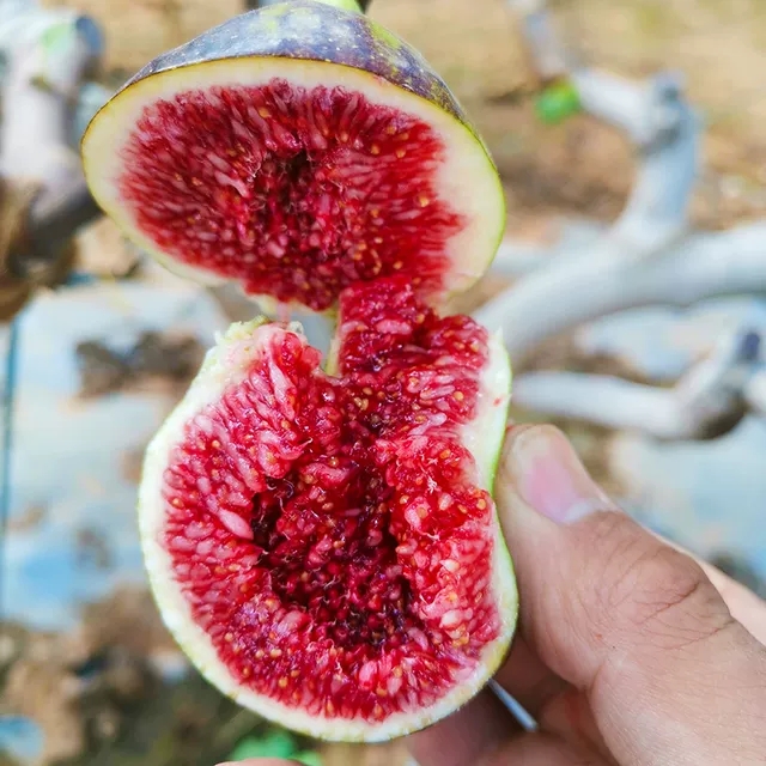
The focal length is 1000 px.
[request] How wide must the gripper open to fit around the halved fig at (338, 518)?
[reply] About 4.6 cm.
[request] Please report the distance between the lens and the halved fig at (338, 518).
[reply] About 13.1 cm.
